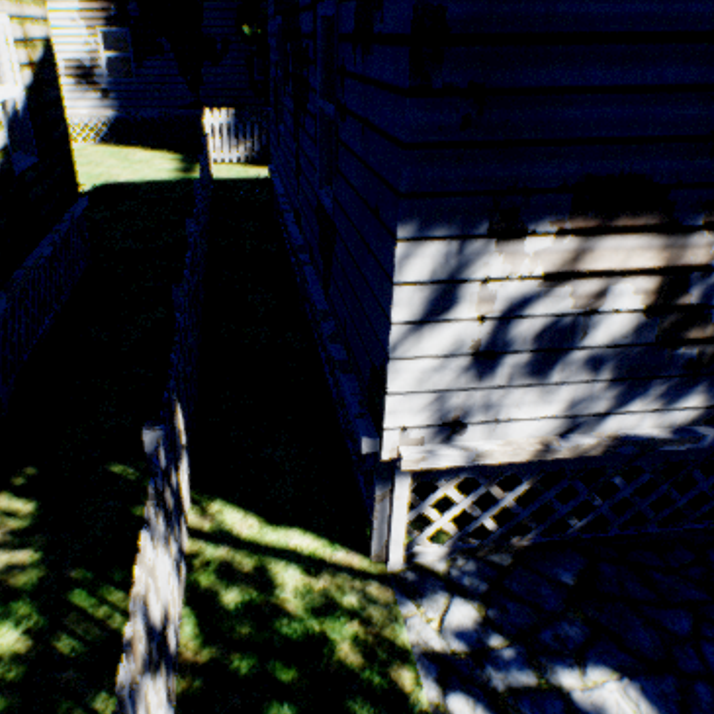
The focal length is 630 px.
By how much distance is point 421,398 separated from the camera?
385 cm

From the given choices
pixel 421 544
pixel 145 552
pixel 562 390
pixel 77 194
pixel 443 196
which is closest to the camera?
pixel 145 552

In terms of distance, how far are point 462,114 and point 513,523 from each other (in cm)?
283

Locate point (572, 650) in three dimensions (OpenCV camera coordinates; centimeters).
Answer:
(134, 186, 393)

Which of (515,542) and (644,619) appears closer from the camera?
(644,619)

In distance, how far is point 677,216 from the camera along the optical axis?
143 inches

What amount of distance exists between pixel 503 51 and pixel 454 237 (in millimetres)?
869

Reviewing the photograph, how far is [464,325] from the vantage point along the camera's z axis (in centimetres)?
368

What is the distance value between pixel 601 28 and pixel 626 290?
138cm

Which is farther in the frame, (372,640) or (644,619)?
(644,619)

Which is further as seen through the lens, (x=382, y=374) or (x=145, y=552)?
(x=382, y=374)

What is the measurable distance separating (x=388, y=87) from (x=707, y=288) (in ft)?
7.14

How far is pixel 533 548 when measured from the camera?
4.71 meters

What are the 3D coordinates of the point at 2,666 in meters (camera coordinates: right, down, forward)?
(-2.19, 1.92, 3.56)

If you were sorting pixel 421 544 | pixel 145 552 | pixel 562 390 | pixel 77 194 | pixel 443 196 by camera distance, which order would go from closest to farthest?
pixel 145 552 < pixel 443 196 < pixel 562 390 < pixel 421 544 < pixel 77 194

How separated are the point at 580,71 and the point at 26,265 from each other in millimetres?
6148

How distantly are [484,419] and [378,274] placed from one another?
1126 mm

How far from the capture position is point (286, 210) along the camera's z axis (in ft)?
30.9

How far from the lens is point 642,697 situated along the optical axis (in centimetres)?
367

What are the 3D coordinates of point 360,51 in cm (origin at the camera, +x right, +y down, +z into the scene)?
(0, -186, 404)

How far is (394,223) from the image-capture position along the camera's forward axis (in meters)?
3.43

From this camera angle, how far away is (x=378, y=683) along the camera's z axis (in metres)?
3.63

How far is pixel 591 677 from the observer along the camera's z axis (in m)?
3.76
